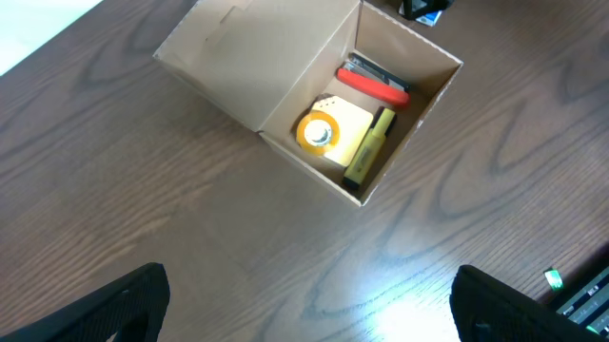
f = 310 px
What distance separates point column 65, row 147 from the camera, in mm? approximately 454 mm
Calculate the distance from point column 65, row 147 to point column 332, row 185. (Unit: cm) approximately 41.2 cm
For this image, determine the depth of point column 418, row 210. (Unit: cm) approximately 40.6 cm
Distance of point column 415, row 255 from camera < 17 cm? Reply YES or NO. NO
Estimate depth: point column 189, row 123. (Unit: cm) approximately 44.6 cm
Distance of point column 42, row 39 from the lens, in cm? approximately 48.3 cm
